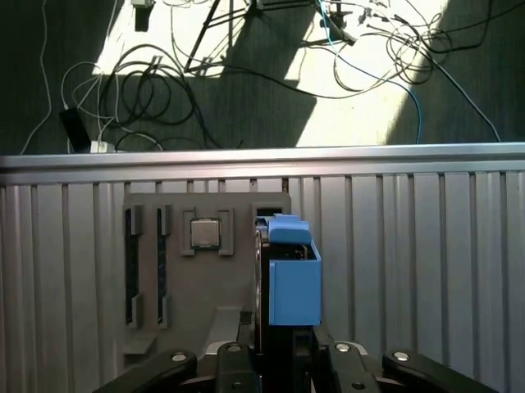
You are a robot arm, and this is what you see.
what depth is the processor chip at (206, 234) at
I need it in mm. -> Maybe 390 mm.
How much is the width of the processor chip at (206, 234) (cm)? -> roughly 3.4 cm
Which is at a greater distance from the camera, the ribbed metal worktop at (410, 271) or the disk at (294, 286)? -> Looks like the ribbed metal worktop.
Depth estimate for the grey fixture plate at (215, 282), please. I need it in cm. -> The grey fixture plate at (215, 282) sits about 40.2 cm away.
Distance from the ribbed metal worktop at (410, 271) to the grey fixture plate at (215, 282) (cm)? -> Straight line: 24.8 cm.
